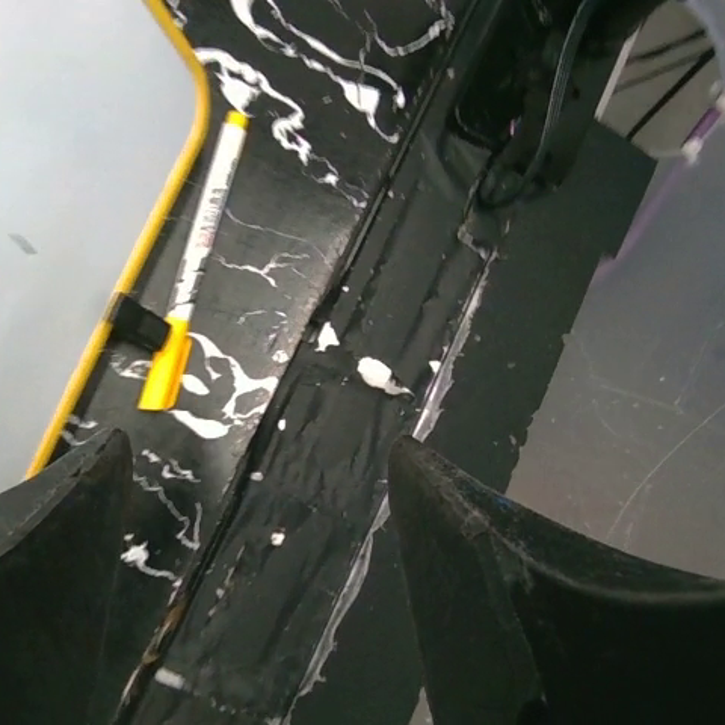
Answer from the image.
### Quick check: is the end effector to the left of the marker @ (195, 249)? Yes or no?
no

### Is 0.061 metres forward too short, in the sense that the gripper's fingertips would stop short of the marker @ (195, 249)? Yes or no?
yes

